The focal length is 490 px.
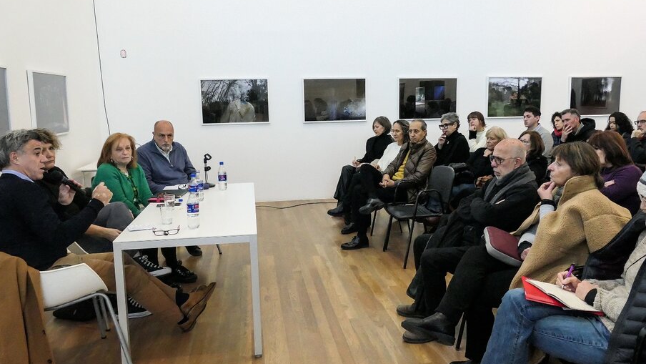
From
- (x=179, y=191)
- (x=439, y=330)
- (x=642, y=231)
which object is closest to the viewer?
(x=642, y=231)

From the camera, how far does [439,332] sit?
279 cm

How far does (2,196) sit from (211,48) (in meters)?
4.94

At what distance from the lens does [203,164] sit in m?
7.26

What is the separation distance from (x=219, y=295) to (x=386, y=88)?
15.3 ft

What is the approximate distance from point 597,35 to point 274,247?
644 centimetres

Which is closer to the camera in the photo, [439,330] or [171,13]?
[439,330]

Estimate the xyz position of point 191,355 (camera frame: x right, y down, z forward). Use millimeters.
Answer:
(-798, 1052, 2950)

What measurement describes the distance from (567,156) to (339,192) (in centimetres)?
413

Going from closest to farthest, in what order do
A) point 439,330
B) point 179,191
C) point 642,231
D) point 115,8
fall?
point 642,231
point 439,330
point 179,191
point 115,8

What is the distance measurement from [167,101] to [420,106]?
12.5 feet

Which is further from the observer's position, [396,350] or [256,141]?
[256,141]

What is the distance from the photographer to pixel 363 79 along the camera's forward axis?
7398 millimetres

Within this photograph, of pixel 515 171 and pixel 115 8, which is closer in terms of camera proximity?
pixel 515 171

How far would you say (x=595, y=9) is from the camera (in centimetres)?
779

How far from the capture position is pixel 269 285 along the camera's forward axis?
4063 mm

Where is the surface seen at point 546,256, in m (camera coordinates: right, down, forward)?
(1.07, 0.36, 2.33)

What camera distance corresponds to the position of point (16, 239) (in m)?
2.59

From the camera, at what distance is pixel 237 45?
23.2 ft

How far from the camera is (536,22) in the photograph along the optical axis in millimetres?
7681

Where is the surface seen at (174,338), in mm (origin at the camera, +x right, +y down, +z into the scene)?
(-971, 1020, 3175)

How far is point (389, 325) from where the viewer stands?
10.7ft

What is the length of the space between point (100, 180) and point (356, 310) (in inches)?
91.9
